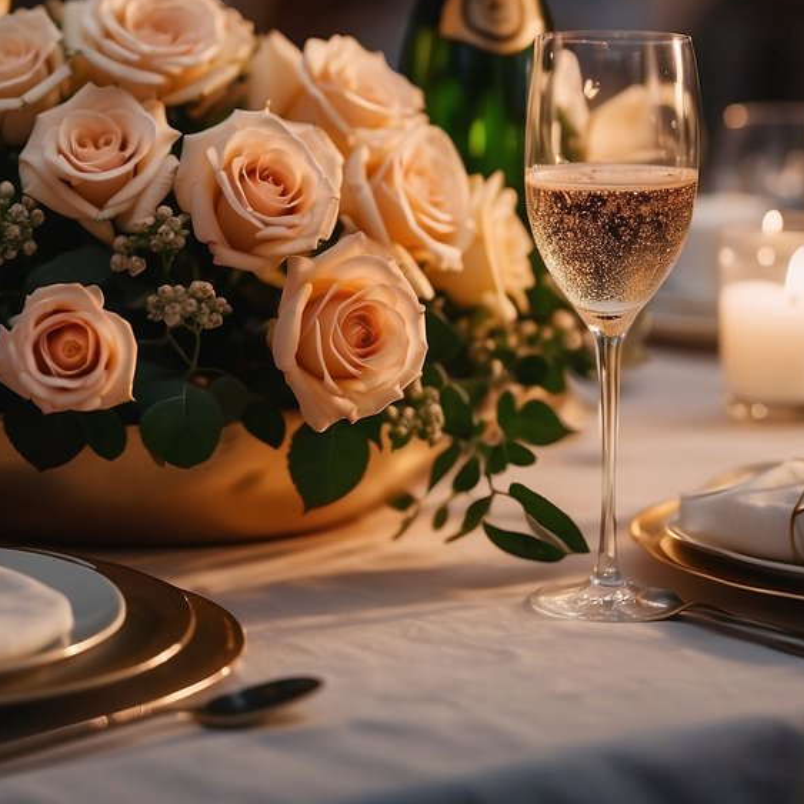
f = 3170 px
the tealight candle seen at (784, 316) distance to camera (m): 1.55
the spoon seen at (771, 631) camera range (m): 1.14
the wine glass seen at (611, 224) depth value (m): 1.20
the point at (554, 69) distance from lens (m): 1.20
